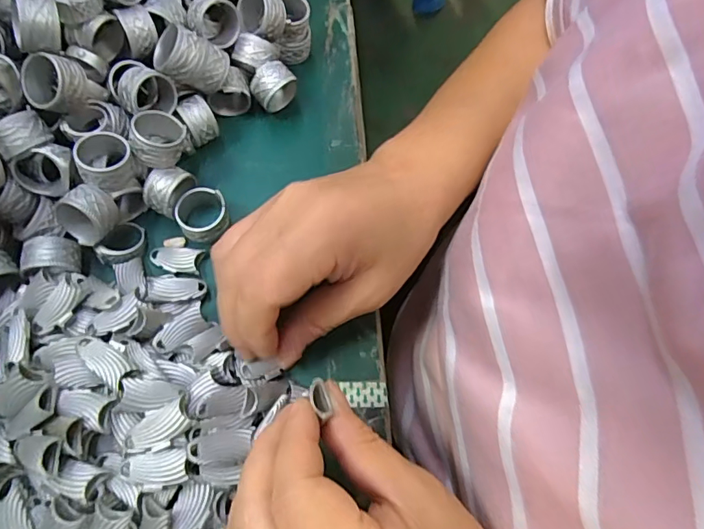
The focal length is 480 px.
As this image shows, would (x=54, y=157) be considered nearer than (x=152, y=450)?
No

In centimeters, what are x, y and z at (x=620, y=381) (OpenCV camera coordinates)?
(9.2, 4.0, 17.0)

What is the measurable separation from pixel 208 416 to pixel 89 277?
9.9cm

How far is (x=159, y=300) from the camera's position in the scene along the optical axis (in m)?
0.250

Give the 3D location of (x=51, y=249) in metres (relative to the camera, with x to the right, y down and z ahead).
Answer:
(-0.153, -0.008, 0.241)

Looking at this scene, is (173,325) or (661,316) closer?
(661,316)

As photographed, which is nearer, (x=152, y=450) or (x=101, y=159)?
(x=152, y=450)

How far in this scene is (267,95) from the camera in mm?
291

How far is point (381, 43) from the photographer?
126.3 cm

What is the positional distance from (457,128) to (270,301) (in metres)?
0.142

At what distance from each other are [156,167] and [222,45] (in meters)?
0.089

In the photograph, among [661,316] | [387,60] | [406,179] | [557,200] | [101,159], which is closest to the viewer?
[661,316]

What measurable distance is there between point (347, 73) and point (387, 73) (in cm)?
106.8

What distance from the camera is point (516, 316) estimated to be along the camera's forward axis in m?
0.207

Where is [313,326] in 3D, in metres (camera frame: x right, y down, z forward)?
(-0.018, 0.029, 0.227)

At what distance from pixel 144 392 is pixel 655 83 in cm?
23.4

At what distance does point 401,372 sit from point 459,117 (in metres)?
0.151

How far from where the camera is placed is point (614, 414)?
167 mm

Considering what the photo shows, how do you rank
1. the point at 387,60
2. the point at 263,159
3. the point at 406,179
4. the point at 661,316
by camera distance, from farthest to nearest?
the point at 387,60 → the point at 263,159 → the point at 406,179 → the point at 661,316

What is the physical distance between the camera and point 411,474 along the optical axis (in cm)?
17.6

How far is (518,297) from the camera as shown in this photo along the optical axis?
0.208m

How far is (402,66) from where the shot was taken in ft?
4.323

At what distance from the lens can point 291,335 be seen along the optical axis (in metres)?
0.225
